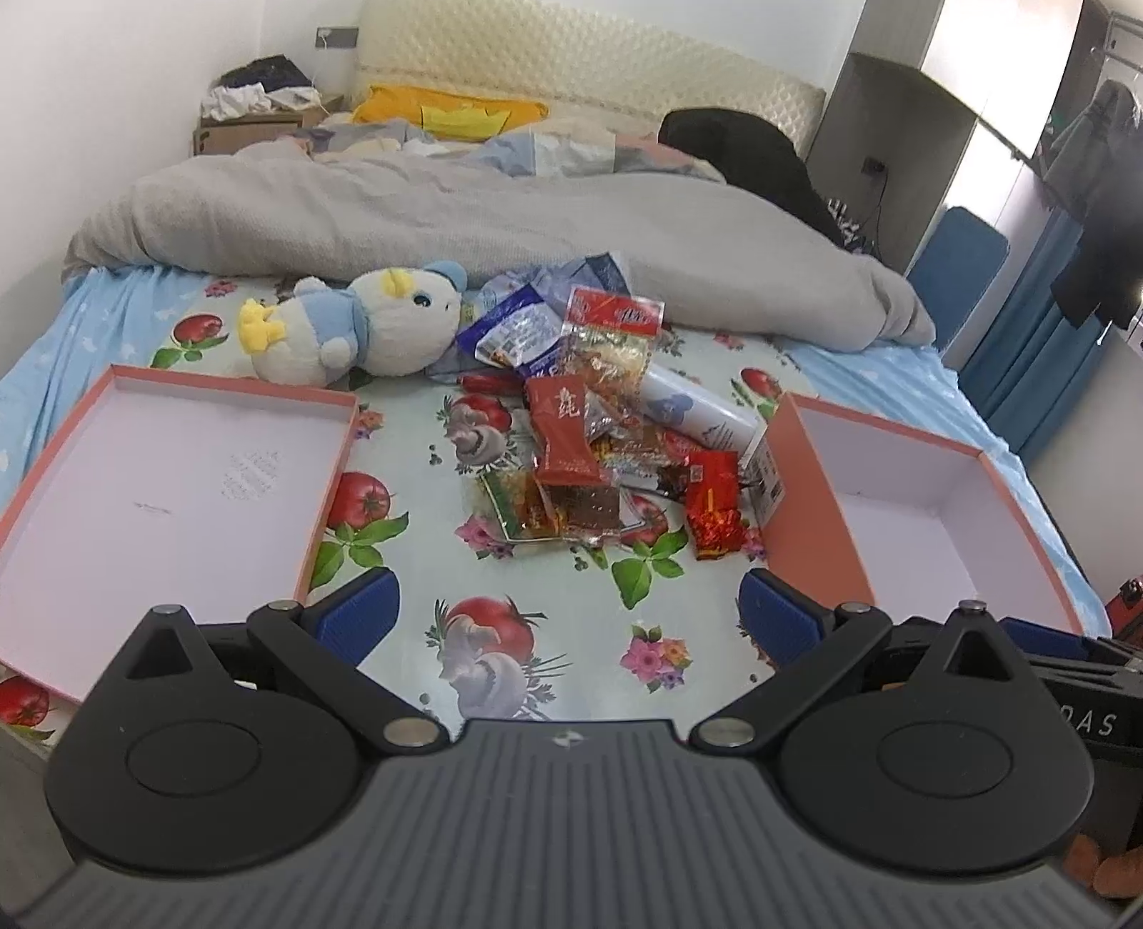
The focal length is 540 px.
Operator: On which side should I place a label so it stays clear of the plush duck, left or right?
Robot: right
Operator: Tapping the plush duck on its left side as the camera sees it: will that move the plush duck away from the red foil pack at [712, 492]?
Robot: no
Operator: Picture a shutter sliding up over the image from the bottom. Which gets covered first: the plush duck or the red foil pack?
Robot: the red foil pack
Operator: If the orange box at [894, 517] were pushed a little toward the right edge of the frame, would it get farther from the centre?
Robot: yes
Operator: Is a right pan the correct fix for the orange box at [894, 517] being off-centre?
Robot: yes
